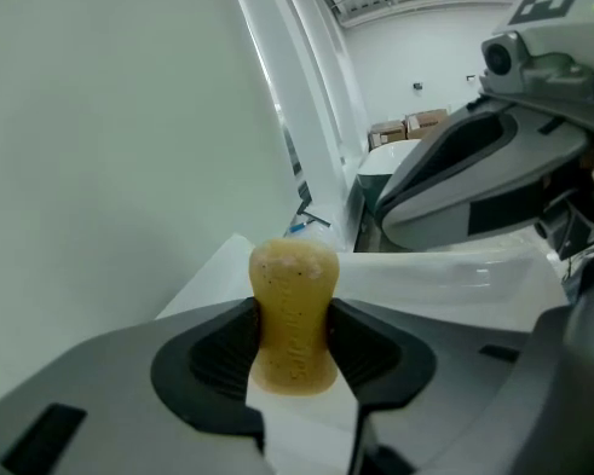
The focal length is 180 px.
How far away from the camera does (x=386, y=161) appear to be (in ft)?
4.39

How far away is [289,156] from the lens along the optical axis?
44.15 inches

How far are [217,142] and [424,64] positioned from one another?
15.802 feet

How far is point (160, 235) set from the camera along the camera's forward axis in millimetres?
403

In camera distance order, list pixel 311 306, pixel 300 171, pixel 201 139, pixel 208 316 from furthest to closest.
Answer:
pixel 300 171 > pixel 201 139 > pixel 311 306 > pixel 208 316

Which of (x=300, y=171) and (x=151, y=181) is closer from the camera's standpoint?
(x=151, y=181)

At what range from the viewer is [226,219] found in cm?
62.0

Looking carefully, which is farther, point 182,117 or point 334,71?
point 334,71

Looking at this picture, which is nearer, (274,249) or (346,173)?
(274,249)

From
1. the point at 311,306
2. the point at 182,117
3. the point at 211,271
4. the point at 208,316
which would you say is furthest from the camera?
the point at 182,117

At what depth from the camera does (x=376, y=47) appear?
95.01 inches

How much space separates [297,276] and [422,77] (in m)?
5.01

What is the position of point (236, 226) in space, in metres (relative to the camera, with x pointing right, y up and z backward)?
(-0.228, 0.038, -0.667)

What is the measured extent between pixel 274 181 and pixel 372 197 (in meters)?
0.57

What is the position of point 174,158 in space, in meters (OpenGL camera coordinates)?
(-0.345, 0.212, -0.421)

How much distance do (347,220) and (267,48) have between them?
1146mm

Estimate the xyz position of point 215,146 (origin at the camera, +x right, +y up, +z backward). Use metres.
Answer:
(-0.282, 0.308, -0.546)

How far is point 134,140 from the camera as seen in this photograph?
31.4cm

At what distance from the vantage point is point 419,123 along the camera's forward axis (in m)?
2.02

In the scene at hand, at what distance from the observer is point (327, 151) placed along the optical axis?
3.213 feet

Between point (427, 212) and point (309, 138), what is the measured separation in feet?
3.46

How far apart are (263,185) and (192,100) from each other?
1.536 ft

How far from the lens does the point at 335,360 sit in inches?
3.71
